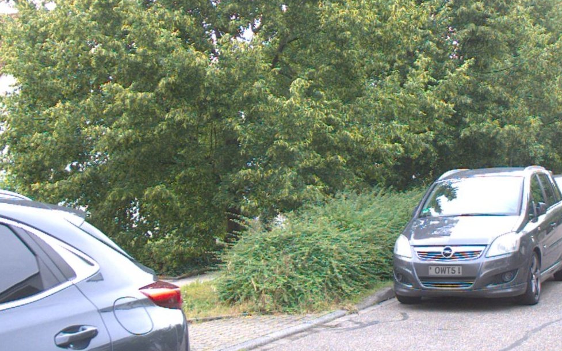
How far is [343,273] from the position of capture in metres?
11.9

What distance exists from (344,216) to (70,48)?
17.4 feet

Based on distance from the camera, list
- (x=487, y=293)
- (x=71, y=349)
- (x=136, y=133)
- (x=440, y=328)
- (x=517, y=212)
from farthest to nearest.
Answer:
(x=136, y=133) > (x=517, y=212) > (x=487, y=293) > (x=440, y=328) > (x=71, y=349)

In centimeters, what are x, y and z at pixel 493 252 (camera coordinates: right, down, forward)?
(245, 85, 1069)

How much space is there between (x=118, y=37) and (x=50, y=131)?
257 centimetres

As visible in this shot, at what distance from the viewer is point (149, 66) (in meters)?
14.2

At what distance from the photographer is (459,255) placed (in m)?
10.8

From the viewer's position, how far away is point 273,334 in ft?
30.9

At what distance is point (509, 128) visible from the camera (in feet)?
72.5

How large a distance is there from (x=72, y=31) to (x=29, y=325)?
11682mm

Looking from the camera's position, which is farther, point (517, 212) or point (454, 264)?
point (517, 212)

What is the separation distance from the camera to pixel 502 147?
908 inches

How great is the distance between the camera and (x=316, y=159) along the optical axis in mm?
14484

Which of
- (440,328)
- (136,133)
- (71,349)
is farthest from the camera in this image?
(136,133)

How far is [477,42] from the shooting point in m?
23.4

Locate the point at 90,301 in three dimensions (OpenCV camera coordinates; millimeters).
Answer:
(-709, 447, 3453)

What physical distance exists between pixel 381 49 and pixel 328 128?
5.55 feet

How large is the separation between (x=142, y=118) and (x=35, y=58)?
2984 mm

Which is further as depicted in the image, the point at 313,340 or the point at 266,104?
the point at 266,104

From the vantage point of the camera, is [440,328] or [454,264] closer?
[440,328]

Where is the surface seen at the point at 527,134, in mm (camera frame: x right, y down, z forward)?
(6095, -968, 22917)

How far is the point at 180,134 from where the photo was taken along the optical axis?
47.8 ft

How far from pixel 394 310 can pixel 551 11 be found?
2867 cm
